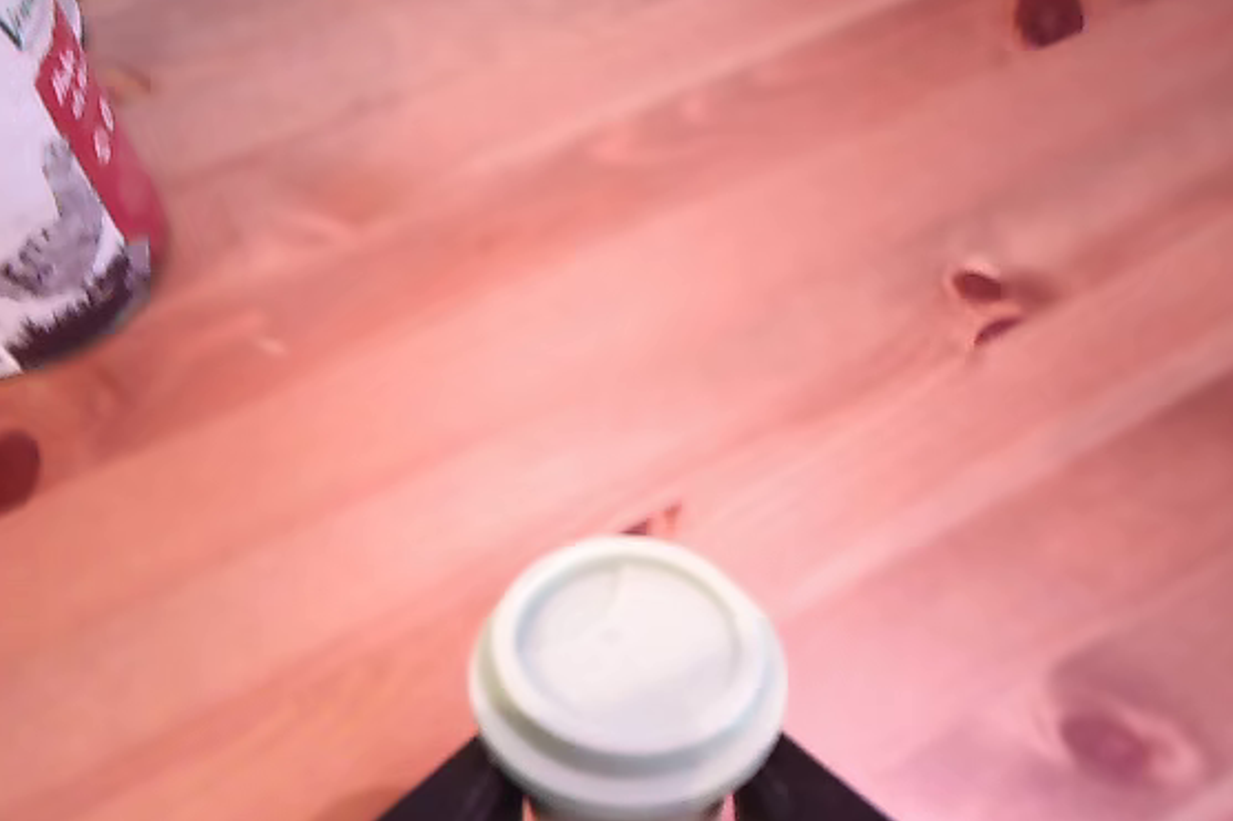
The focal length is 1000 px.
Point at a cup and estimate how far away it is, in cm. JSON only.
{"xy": [627, 678], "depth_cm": 9.9}
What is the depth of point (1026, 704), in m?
0.270
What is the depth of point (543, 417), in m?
0.309
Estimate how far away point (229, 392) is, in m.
0.312
